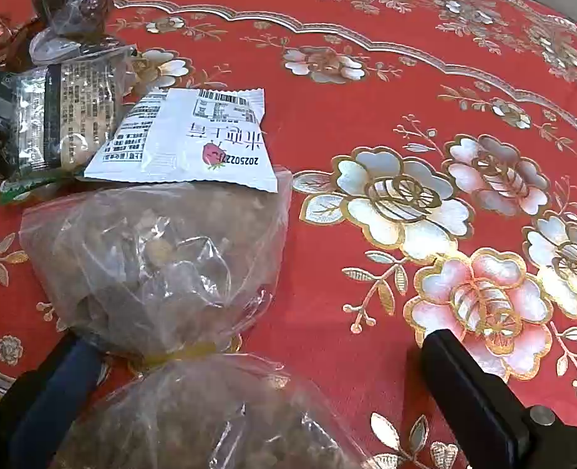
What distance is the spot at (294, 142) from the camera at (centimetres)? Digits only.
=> 16.4
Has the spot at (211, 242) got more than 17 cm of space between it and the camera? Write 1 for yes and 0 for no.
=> 0
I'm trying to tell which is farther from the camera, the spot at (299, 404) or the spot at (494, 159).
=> spot at (494, 159)
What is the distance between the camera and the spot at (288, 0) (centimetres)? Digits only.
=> 25.8
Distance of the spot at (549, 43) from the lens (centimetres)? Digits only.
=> 27.8
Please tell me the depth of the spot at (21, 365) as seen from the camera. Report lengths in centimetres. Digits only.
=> 10.0
